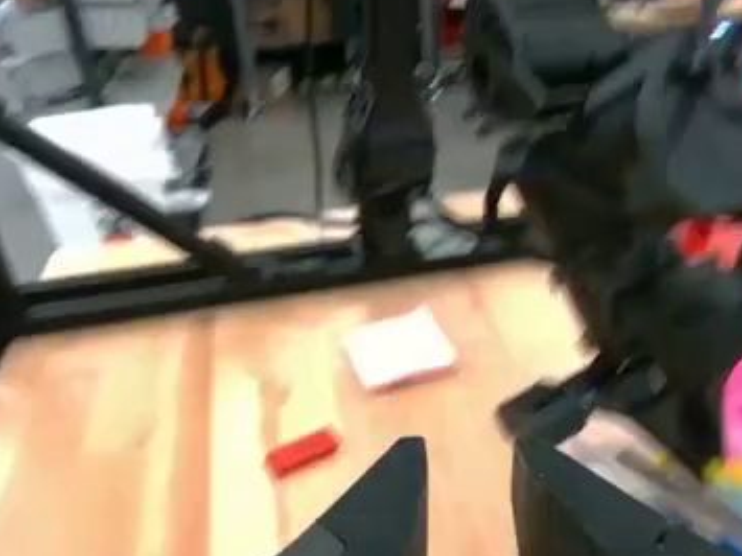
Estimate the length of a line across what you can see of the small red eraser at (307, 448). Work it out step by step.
True span: about 4.9 cm
Edge pixels: (270, 465), (337, 435)
Apparent span = sqrt((337 - 270)^2 + (465 - 435)^2) = 73 px
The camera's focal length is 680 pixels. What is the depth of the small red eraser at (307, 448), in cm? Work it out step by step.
Distance from the camera = focal length * true span / apparent span = 680 * 4.9 / 73 = 45.6 cm
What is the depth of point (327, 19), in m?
3.820
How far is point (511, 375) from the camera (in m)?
0.525
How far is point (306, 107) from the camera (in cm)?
397.9
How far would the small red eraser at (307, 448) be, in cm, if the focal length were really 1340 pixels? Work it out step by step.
Distance from the camera = focal length * true span / apparent span = 1340 * 4.9 / 73 = 89.9 cm
